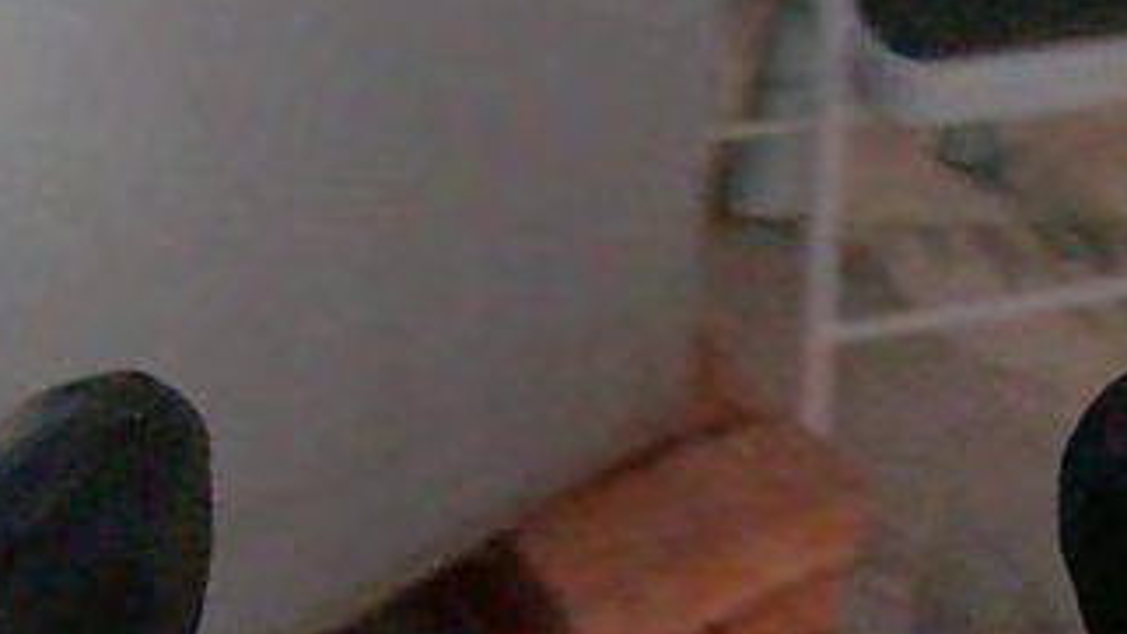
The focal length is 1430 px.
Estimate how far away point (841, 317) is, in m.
1.209
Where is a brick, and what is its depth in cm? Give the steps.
Position in the image: (677, 544)
Edge pixels: (654, 464), (724, 616)
Size in the image = √((724 − 654)² + (616 − 464)²) = 167 px
Physical size ≈ 9.6 cm
Distance from the camera = focal length × physical size ÷ size in the image = 1430 × 9.6 ÷ 167 = 82.2 cm
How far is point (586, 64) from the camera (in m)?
0.624
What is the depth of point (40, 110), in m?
0.474
